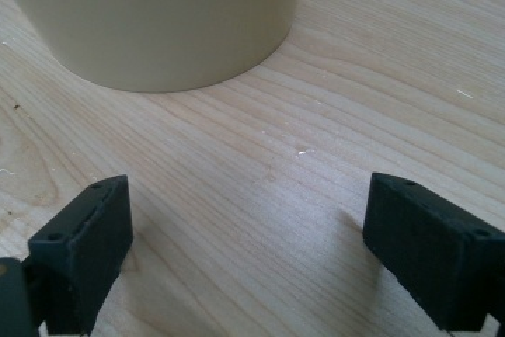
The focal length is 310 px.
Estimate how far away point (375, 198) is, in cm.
8.3
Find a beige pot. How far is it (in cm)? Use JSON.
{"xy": [138, 45], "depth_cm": 11.1}
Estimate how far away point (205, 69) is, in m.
0.13
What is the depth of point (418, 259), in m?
0.07
